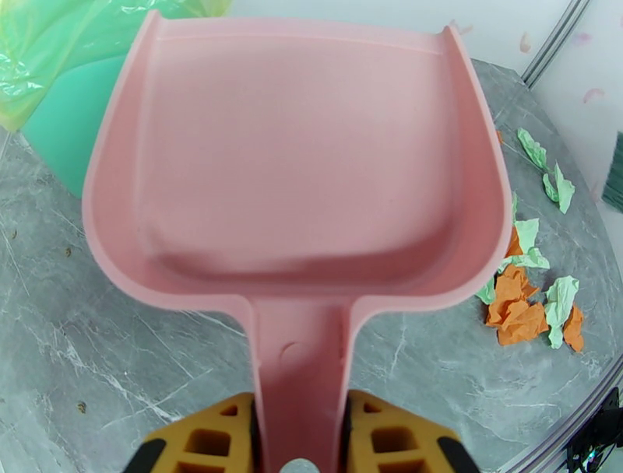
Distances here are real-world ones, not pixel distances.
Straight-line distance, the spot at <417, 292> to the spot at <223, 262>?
6.3 cm
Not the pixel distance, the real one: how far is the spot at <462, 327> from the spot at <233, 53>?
33.9 cm
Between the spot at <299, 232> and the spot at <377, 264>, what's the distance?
2.9 cm
